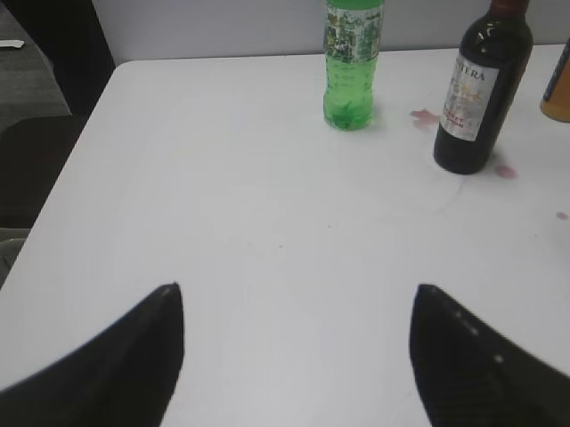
**Could you tell me how far apart the point at 111,25 and the point at 186,106 really are? Report lengths in cm. No need to be exact. Just the number.**
20

**The point at 111,25 is it farther from camera than the point at 471,330? Write 1 for yes and 0 for no.**
1

**Of the point at 134,213 and the point at 186,106, which one is farther from the camera?**
point at 186,106

